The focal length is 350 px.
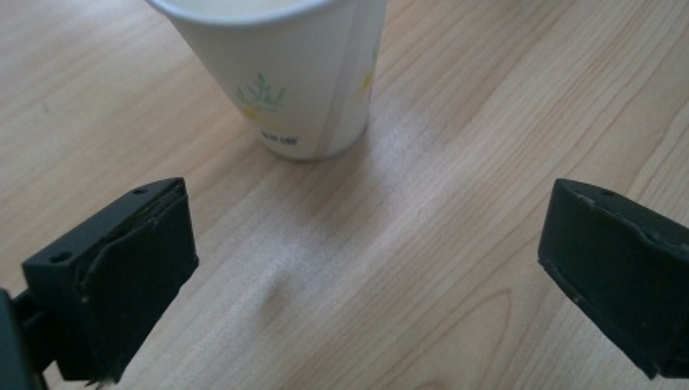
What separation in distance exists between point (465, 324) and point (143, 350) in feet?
0.37

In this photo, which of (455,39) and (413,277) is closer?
(413,277)

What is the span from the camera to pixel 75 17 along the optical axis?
191mm

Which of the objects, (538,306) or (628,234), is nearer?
(628,234)

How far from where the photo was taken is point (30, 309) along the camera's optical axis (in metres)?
0.06

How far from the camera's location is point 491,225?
133 mm

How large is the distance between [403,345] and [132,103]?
160mm

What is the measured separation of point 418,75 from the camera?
16.3 centimetres

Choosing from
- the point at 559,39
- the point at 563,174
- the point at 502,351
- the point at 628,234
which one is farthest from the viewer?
the point at 559,39

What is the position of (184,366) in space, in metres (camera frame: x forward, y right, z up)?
(0.119, -0.054, -0.059)

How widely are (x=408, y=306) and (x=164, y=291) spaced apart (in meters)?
0.08

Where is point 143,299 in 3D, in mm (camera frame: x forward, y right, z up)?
(72, -41, -22)

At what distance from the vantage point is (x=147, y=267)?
0.07 metres

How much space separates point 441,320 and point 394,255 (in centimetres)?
2.7

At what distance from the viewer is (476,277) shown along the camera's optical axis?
12.6 centimetres

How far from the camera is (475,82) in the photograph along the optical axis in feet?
0.52

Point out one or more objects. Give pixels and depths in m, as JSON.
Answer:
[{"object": "single paper cup", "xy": [280, 69], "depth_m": 0.087}]

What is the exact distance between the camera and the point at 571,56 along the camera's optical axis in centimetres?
16.3
